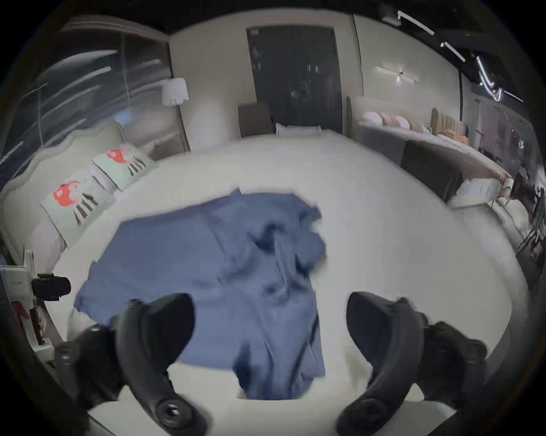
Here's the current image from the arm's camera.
> Figure out whether the surface at <198, 265> or the surface at <261, 136> is nearer the camera.
The nearer one is the surface at <198, 265>.
> Depth reading at the surface at <156, 288>?
It's about 191 millimetres away.
> Say how far the surface at <318, 228> is from the surface at <314, 119>.
Looks like 2806 millimetres.
> Can you measure the surface at <156, 288> to the surface at <355, 195>?
approx 443 millimetres
> How far into the scene is the surface at <318, 228>, counting from the camera?
Roughly 283 millimetres from the viewpoint.
> Compute the depth of the surface at <314, 119> in camera coordinates.
Depth: 2398 millimetres.
> Tell me the distance from the camera to the surface at <355, 195>.
I'd say 357 millimetres.
> From this vantage point, how far off is the surface at <175, 226>?
The camera is 334 millimetres from the surface at <175, 226>.
